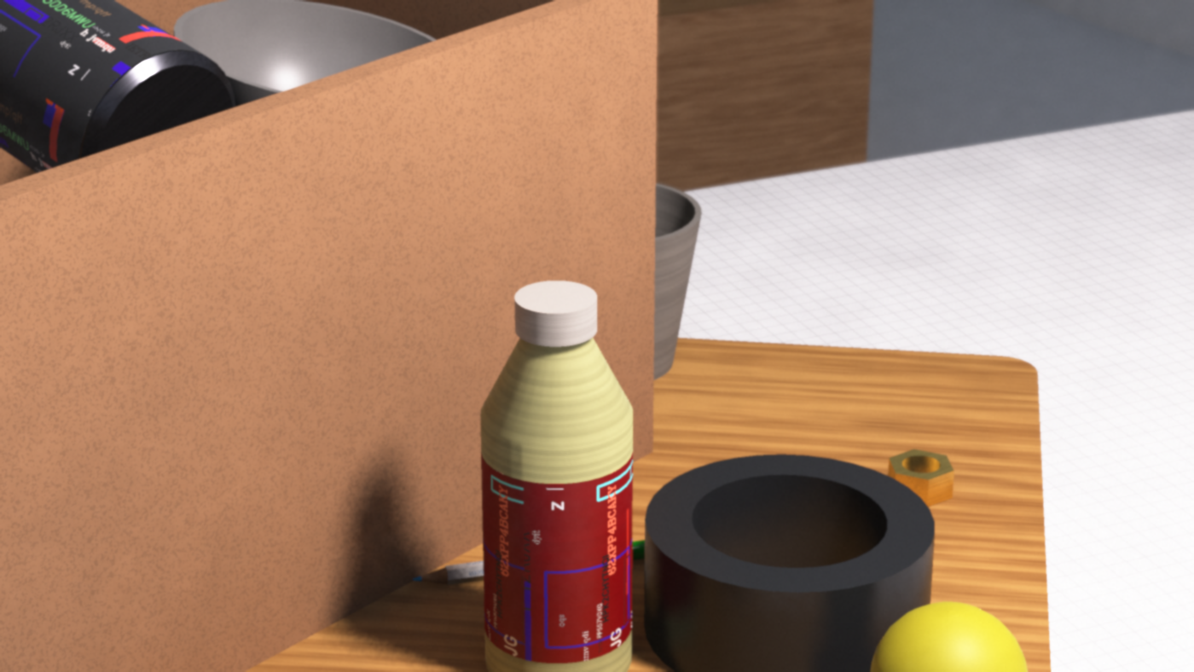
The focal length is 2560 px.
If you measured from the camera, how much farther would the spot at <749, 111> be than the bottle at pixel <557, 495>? I'd say 2363 millimetres.
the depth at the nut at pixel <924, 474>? The depth is 1103 millimetres.
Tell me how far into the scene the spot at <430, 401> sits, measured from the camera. Somewhere near 1024 millimetres.
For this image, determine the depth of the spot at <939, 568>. It's roughly 1056 millimetres from the lens.
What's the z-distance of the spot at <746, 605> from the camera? Its depth is about 949 millimetres.
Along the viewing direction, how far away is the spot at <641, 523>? I'd estimate 1092 millimetres.
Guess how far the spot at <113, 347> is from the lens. 886 millimetres from the camera.
